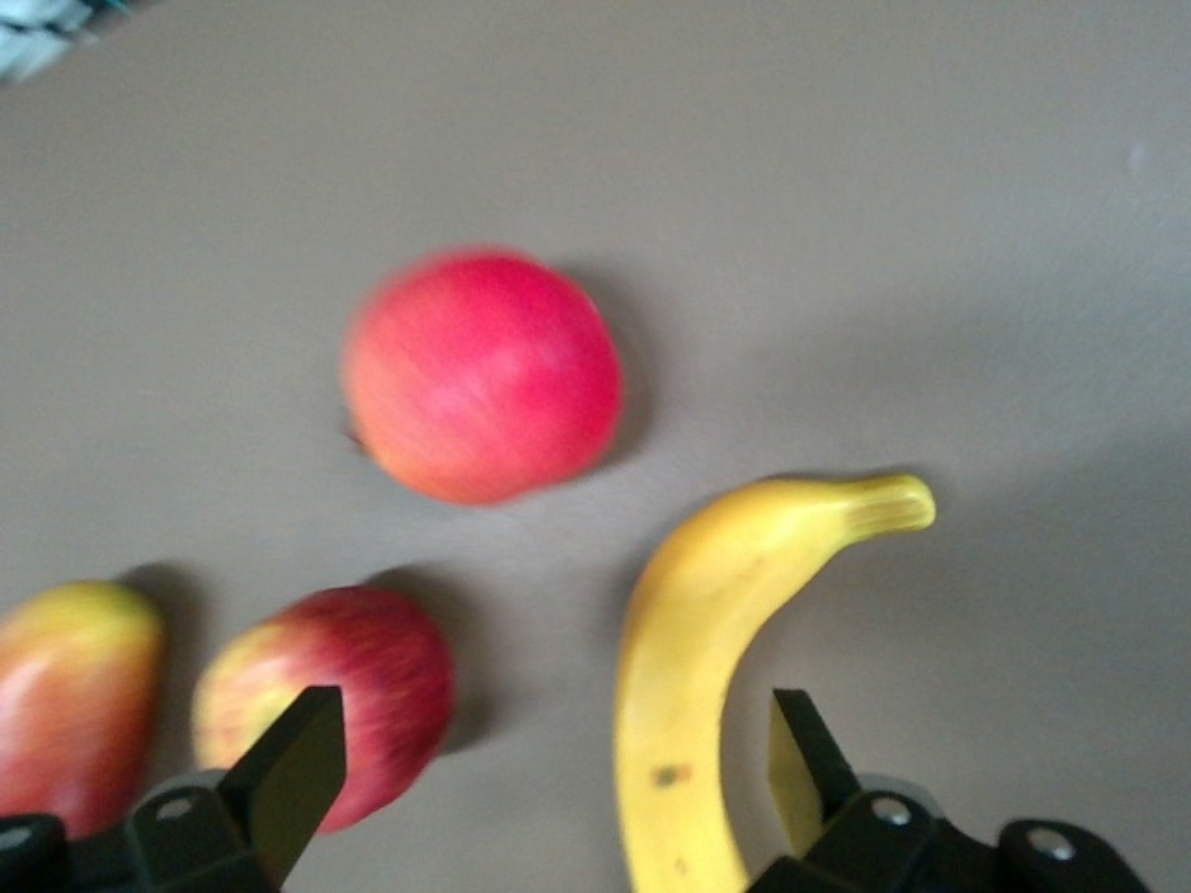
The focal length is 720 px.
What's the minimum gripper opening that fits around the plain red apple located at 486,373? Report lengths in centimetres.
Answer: 7.1 centimetres.
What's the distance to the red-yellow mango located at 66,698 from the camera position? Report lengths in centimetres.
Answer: 24.4 centimetres.
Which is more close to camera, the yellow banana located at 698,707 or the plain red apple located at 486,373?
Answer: The plain red apple.
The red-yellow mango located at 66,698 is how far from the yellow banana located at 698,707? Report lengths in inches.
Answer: 8.5 inches.
